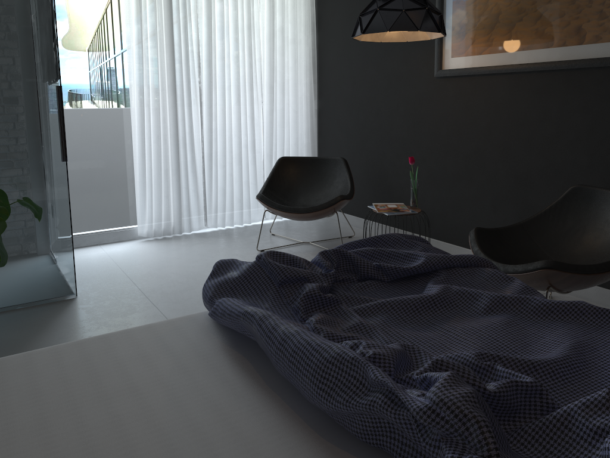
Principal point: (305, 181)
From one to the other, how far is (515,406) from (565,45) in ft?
8.37

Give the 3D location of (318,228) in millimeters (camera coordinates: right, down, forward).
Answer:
(124, 433, 4885)

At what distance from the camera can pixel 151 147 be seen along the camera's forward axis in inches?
176

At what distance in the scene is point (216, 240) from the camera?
4515mm

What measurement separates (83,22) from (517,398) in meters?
4.16

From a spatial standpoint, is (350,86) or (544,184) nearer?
(544,184)

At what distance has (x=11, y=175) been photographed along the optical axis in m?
2.94

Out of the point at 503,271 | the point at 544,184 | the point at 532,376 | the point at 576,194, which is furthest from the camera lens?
the point at 544,184

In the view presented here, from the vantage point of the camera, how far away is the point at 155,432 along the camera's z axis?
1.17m

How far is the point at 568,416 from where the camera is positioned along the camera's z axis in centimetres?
104

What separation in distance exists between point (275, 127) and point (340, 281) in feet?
11.1

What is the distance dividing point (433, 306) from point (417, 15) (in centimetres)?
208

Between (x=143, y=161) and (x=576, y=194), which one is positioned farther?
(x=143, y=161)

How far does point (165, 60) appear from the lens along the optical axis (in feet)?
14.7

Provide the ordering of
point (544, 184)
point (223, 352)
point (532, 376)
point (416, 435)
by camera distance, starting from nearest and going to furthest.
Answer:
point (416, 435), point (532, 376), point (223, 352), point (544, 184)

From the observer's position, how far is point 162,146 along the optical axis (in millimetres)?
4537

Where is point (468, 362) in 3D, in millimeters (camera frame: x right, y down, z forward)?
(389, 430, 1252)

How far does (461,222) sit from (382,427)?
2959 mm

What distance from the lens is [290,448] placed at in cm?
111

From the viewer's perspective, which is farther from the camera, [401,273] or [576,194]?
[576,194]

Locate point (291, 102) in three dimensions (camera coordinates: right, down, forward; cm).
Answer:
(-13, -78, 517)

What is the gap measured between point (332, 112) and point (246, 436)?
414 cm

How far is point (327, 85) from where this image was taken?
5117mm
